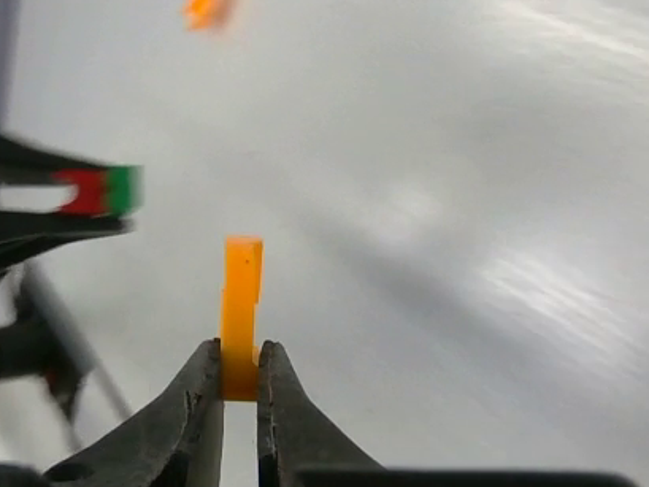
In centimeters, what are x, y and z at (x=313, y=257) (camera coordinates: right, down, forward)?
(-0.7, 0.9, 38.2)

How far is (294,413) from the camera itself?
3.79 inches

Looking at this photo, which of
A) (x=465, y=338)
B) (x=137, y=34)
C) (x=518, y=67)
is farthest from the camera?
(x=137, y=34)

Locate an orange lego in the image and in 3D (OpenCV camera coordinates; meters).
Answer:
(240,300), at (-0.019, 0.013, 0.136)

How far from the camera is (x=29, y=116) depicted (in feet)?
2.492

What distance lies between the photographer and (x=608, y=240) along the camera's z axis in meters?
0.257

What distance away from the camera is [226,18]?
443mm

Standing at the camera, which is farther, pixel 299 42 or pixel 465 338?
pixel 299 42

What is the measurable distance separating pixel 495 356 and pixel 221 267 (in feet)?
0.746

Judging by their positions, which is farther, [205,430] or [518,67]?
[518,67]

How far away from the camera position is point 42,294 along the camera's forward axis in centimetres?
70.7

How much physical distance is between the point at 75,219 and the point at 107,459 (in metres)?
0.173

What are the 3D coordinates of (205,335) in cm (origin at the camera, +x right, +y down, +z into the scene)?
(-9.2, 7.1, 47.3)

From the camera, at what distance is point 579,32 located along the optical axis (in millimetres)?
264

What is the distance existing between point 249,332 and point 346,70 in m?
0.254

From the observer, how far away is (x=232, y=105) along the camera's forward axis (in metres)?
0.440

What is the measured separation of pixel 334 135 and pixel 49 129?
1.561ft

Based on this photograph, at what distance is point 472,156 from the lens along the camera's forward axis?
30.1cm
